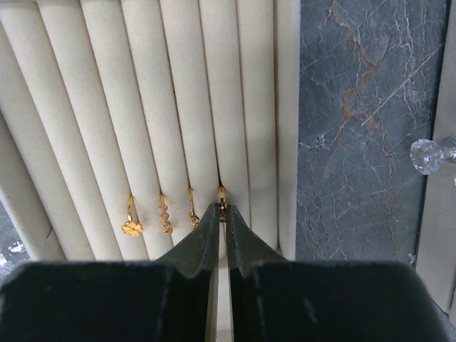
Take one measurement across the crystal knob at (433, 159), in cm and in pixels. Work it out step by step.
Actual size: about 1.5 cm
Endpoints: (432, 141), (434, 171)
Apparent size = sqrt((434 - 432)^2 + (171 - 141)^2) = 30 px
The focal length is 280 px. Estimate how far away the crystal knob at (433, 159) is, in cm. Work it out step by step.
Distance = focal length * actual size / apparent size = 280 * 1.5 / 30 = 14.0 cm
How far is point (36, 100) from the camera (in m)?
0.12
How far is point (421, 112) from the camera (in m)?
0.16
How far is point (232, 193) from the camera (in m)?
0.15
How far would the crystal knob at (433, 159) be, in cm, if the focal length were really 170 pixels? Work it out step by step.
Distance = focal length * actual size / apparent size = 170 * 1.5 / 30 = 8.5 cm
